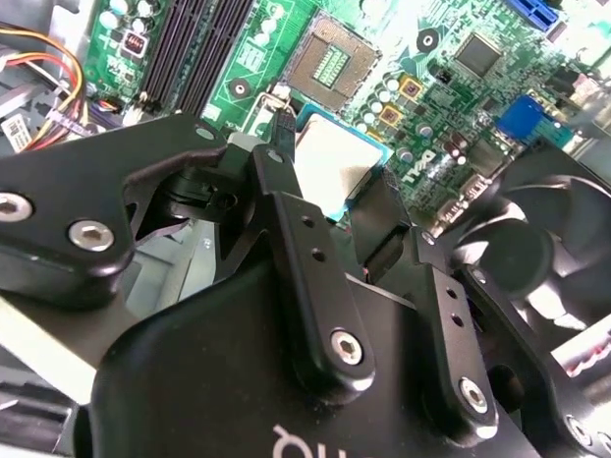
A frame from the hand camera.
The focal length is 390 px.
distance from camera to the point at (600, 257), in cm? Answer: 14.3 centimeters
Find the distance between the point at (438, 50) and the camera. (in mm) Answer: 211 millimeters
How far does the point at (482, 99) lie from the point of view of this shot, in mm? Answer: 228 millimeters
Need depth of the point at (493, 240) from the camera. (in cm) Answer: 18.8 centimeters
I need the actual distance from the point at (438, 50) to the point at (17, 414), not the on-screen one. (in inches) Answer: 10.6 inches
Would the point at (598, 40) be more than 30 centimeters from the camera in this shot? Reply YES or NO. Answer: NO
